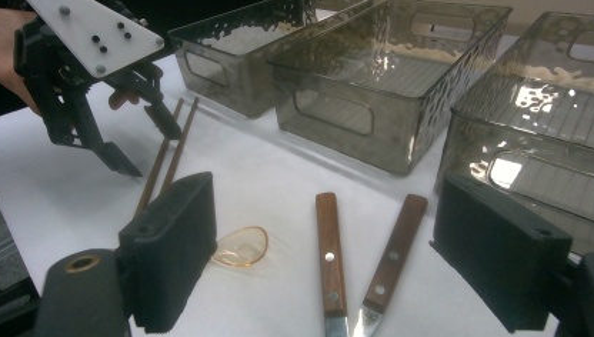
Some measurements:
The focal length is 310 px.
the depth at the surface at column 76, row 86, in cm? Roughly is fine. Approximately 24 centimeters
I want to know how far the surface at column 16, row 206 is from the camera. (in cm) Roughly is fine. Approximately 28 centimeters
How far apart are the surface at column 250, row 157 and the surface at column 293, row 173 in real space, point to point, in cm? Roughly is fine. Approximately 5 centimeters
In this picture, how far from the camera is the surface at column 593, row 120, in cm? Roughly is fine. Approximately 31 centimeters
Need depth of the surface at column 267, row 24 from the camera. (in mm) Approximately 510 millimeters
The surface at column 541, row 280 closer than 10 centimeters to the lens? Yep
